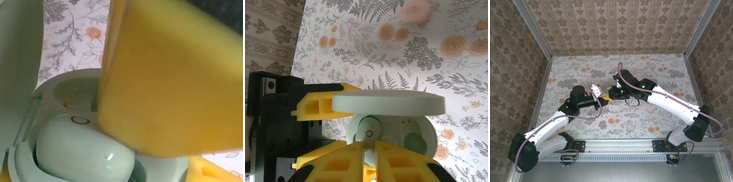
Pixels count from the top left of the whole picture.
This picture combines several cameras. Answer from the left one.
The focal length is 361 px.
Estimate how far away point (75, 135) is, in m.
0.074
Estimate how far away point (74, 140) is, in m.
0.073
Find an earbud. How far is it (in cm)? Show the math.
Position in the image: (82, 163)
Edge pixels: (39, 132), (130, 174)
Apparent size = sqrt((130 - 39)**2 + (174 - 132)**2) = 100 px
Physical size ~ 2.1 cm
Depth = focal length * physical size / apparent size = 361 * 2.1 / 100 = 7.6 cm
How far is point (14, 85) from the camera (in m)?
0.100
